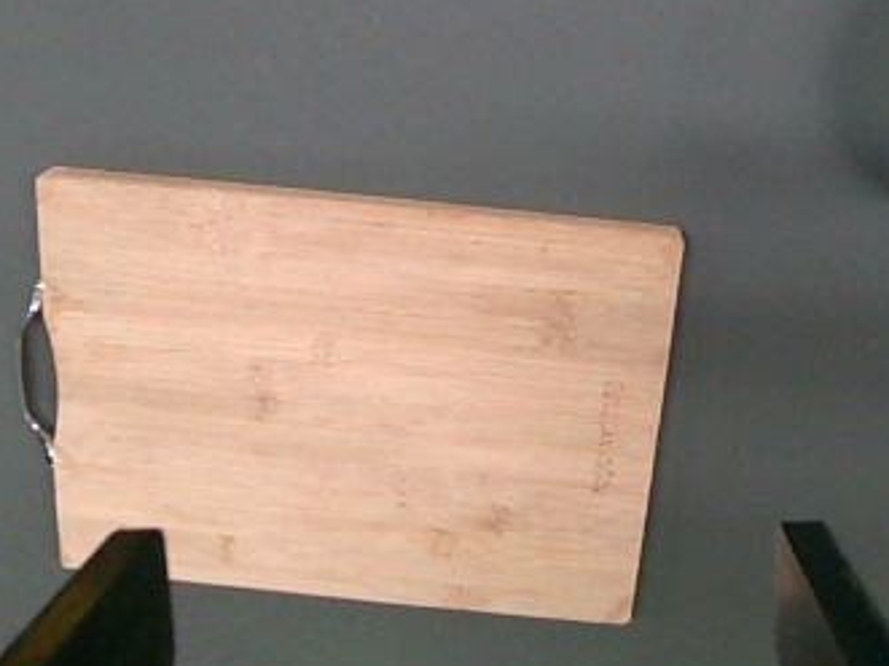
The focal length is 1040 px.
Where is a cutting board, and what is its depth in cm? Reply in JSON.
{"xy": [353, 396], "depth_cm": 55.3}
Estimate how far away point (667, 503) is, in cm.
57.9
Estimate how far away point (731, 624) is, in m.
0.60
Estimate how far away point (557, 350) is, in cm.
54.0
